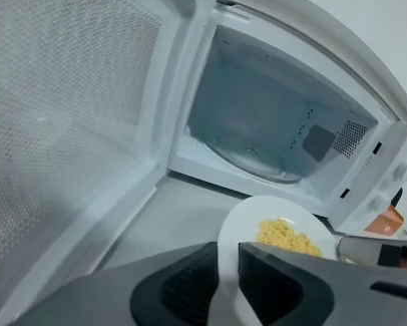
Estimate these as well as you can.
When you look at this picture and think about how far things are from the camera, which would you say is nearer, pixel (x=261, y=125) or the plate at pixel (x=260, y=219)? The plate at pixel (x=260, y=219).
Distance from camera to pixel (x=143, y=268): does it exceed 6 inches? No.
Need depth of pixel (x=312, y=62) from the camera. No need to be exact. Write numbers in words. Five inches.
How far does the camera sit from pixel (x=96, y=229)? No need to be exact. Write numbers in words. Four inches.
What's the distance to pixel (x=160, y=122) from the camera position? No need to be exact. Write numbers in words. Six inches.
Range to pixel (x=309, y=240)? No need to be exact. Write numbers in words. Five inches.
